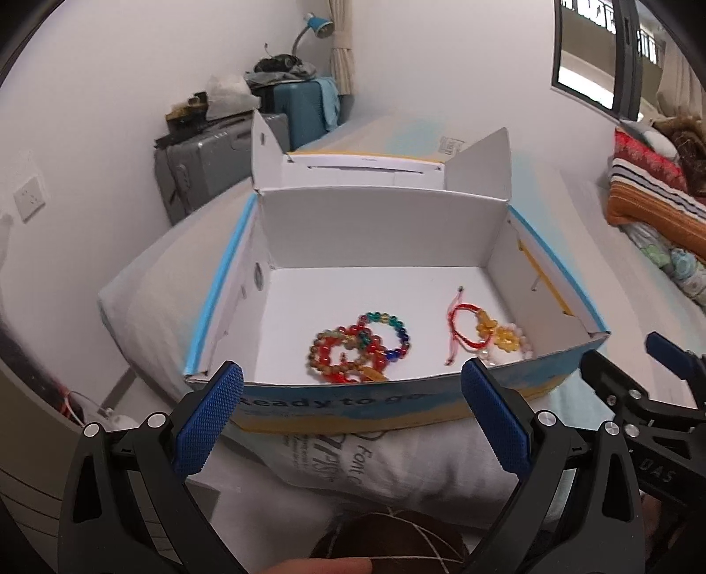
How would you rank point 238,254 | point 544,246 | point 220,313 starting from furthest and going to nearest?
point 544,246 > point 238,254 > point 220,313

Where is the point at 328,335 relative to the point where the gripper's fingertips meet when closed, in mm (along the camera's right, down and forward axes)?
(-24, 13, 154)

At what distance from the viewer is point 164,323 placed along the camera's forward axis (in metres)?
0.30

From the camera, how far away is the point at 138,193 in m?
0.64

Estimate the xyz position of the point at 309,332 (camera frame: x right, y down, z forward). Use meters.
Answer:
(-0.047, 0.048, 0.304)

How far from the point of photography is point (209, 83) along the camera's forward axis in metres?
0.59

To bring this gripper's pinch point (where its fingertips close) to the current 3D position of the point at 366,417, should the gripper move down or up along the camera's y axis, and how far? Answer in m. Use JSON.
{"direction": "down", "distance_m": 0.060}

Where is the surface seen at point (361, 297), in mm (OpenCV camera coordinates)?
(12, 9, 344)

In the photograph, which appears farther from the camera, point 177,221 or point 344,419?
point 177,221

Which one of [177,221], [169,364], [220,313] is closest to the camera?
[220,313]

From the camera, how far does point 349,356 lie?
27.9 cm

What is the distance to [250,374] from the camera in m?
0.25

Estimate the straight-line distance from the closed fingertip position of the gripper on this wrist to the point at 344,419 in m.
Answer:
0.09

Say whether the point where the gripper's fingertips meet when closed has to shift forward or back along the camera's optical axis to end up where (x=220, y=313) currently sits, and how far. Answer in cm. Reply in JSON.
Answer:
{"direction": "forward", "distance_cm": 5.6}

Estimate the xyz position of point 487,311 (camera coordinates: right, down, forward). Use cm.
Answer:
(18.4, 2.8, 33.5)

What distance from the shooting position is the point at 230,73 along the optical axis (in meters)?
0.74

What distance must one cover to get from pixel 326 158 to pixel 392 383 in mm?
485

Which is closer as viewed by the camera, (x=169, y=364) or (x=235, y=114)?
(x=169, y=364)

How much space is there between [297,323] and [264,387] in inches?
6.86

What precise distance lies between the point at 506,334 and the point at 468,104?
120.5 centimetres

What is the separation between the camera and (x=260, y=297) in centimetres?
30.8

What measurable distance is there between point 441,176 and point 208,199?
620 millimetres

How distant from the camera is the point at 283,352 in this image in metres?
0.28

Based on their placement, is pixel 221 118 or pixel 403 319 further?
pixel 221 118

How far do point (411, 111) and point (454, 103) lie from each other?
221 millimetres

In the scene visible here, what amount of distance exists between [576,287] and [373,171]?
433 mm

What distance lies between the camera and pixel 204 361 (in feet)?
0.50
